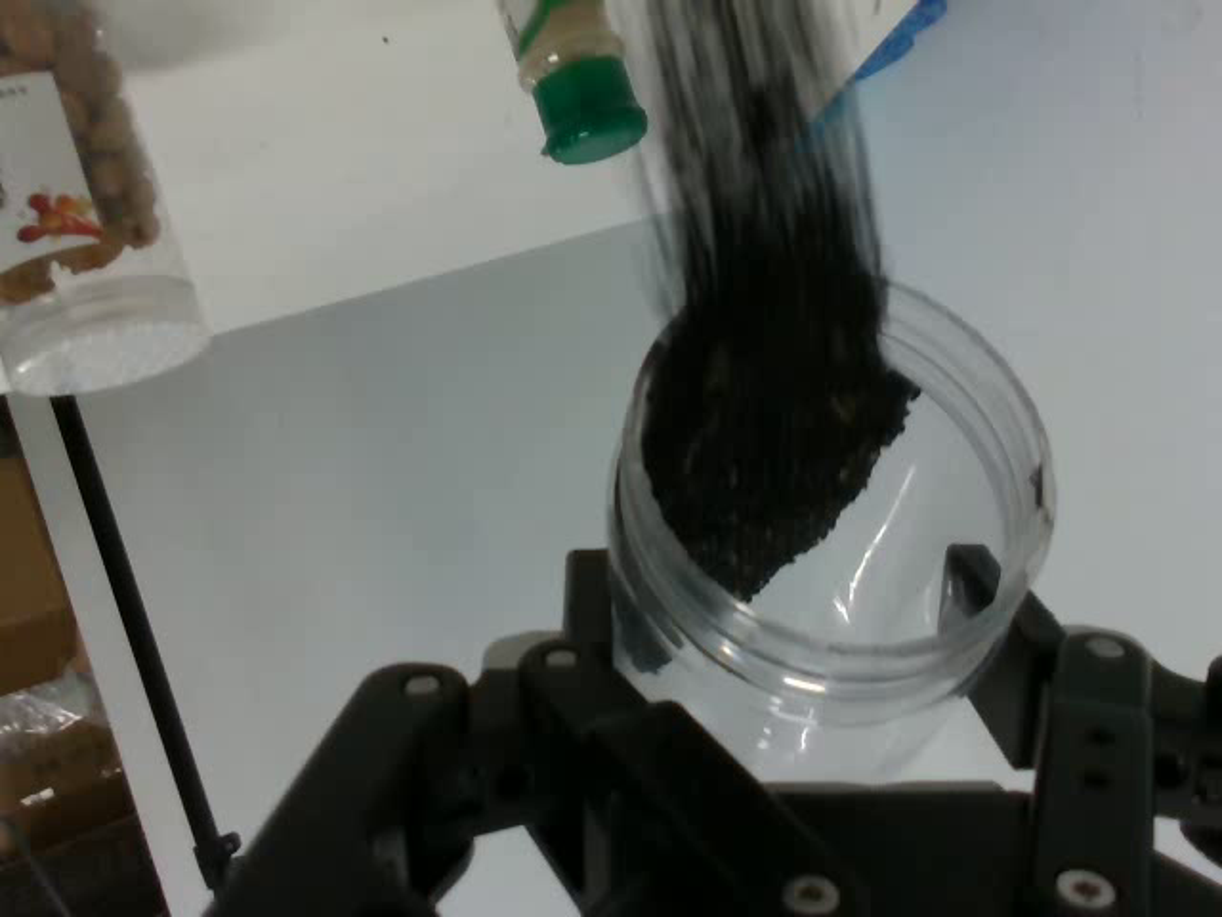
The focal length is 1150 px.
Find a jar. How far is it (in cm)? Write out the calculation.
Position in the image: (100, 310)
Edge pixels: (104, 44), (104, 386)
Apparent size = 386 - 44 = 342 px
True size ~ 11.6 cm
Depth = focal length * true size / apparent size = 1150 * 11.6 / 342 = 39.0 cm
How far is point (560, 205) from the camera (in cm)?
78.4
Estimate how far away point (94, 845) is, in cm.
196.6
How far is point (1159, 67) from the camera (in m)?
0.803
